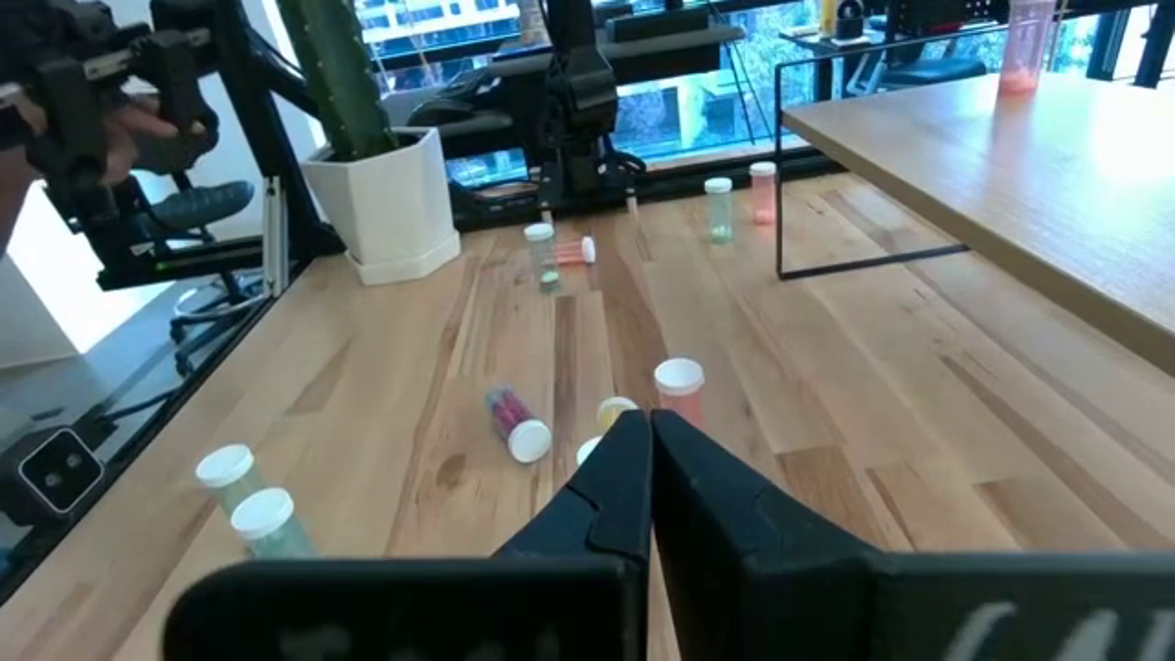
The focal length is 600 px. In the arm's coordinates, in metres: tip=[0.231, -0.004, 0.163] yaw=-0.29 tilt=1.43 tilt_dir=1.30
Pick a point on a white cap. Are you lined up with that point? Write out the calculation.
White cap: pixel (226, 465)
Going straight down, the gripper lands: below the image
Error right in the image ≈ -0.227 m
Error up in the image ≈ 0.151 m
Image right, in the arm's axes = (cos(yaw), sin(yaw)) = (cos(-0.29), sin(-0.29)) = (0.958, -0.286)
Image up, in the arm's axes = (-sin(yaw), cos(yaw)) = (0.286, 0.958)
Move = error right · image right + error up · image up = -0.227 · (0.958, -0.286) + 0.151 · (0.286, 0.958) = (-0.174, 0.210) m
Goal = tip + move = (0.231, -0.004) + (-0.174, 0.210) = (0.057, 0.206) m
Length of the move = √((-0.174)² + 0.210²) = 0.273 m
Lined up (within 0.02 m)? 0.273 ≥ 0.02, so no
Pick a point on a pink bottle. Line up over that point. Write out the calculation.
Pink bottle: pixel (680, 375)
Going straight down, the gripper lands: below the image
Error right in the image ≈ 0.017 m
Error up in the image ≈ 0.189 m
Image right, in the arm's axes = (cos(yaw), sin(yaw)) = (cos(-0.29), sin(-0.29)) = (0.958, -0.286)
Image up, in the arm's axes = (-sin(yaw), cos(yaw)) = (0.286, 0.958)
Move = error right · image right + error up · image up = 0.017 · (0.958, -0.286) + 0.189 · (0.286, 0.958) = (0.070, 0.176) m
Goal = tip + move = (0.231, -0.004) + (0.070, 0.176) = (0.301, 0.172) m
Length of the move = √(0.070² + 0.176²) = 0.189 m
Lined up before moving (within 0.02 m)? 0.189 ≥ 0.02, so no
